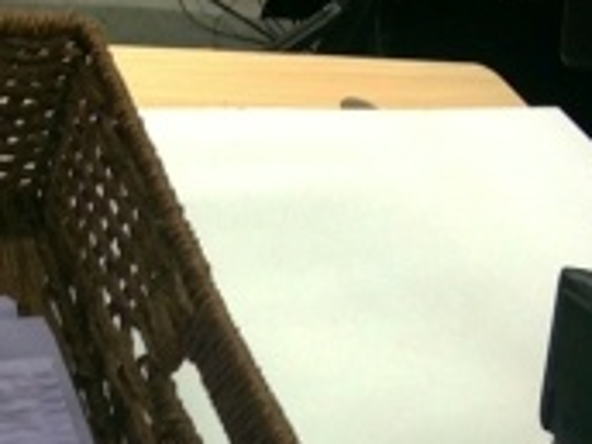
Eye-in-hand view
Operator: Which of the two, the point at (318, 225) or the point at (153, 407), is further from the camera?
Robot: The farther one is the point at (318, 225).
Operator: Is the point at (256, 70) more remote from the camera than the point at (321, 425)? True or false?
Robot: True
Operator: depth from camera for the point at (46, 304)
Robot: Its depth is about 350 mm.
Operator: Is the point at (22, 263) further away from the camera than the point at (277, 314)? True or false?
Robot: False
Operator: How much is the distance from the point at (256, 70) to the point at (321, 425)?
Robot: Approximately 348 mm.
